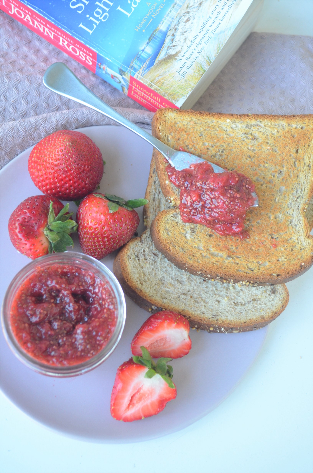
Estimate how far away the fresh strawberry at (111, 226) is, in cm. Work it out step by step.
Endpoints: (76, 221), (139, 221)
Real size ≈ 3.9 cm
Size in pixels = 139 - 76 = 63 px
Focal length ≈ 790 px
Distance = focal length × real size / size in pixels = 790 × 3.9 / 63 = 48.9 cm
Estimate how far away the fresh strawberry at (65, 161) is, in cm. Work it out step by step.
Endpoints: (27, 166), (103, 166)
Real size ≈ 4.8 cm
Size in pixels = 103 - 27 = 76 px
Distance = focal length × real size / size in pixels = 790 × 4.8 / 76 = 49.9 cm
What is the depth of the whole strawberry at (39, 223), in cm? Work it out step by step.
Endpoints: (8, 226), (77, 226)
Real size ≈ 4.3 cm
Size in pixels = 77 - 8 = 69 px
Distance = focal length × real size / size in pixels = 790 × 4.3 / 69 = 49.2 cm
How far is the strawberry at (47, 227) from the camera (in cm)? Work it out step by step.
Endpoints: (8, 226), (77, 226)
Real size ≈ 4.3 cm
Size in pixels = 77 - 8 = 69 px
Distance = focal length × real size / size in pixels = 790 × 4.3 / 69 = 49.2 cm
